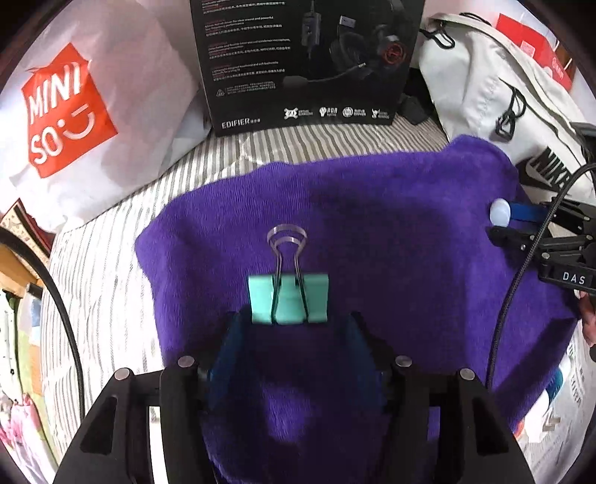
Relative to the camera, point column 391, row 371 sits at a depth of 70mm.
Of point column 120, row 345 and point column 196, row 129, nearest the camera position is point column 120, row 345.
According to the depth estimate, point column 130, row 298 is 133mm from the camera.
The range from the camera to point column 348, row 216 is 152mm.
